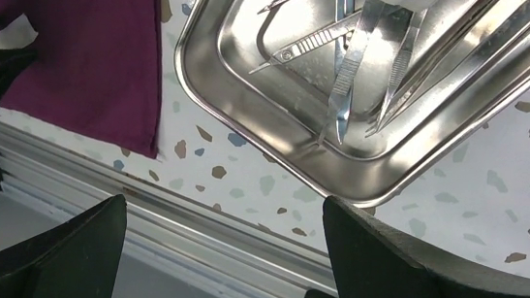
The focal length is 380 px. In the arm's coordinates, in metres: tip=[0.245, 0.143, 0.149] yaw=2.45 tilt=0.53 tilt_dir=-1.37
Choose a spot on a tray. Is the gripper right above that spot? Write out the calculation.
Tray: pixel (249, 127)
Going straight down, the gripper lands at: (311, 85)
Gap right in the picture ≈ -0.033 m
Gap up in the picture ≈ -0.026 m
Picture right, in the arm's axes = (cos(yaw), sin(yaw)) = (cos(2.45), sin(2.45)) = (-0.770, 0.638)
Picture up, in the arm's axes = (-sin(yaw), cos(yaw)) = (-0.638, -0.770)
Move = gap right × picture right + gap up × picture up = -0.033 × (-0.770, 0.638) + (-0.026) × (-0.638, -0.770) = (0.042, -0.001) m
New position = tip + move = (0.245, 0.143) + (0.042, -0.001) = (0.287, 0.142) m
Length of the move = √(0.042² + (-0.001)²) = 0.042 m
Lined up (within 0.02 m)? 0.042 ≥ 0.02, so no
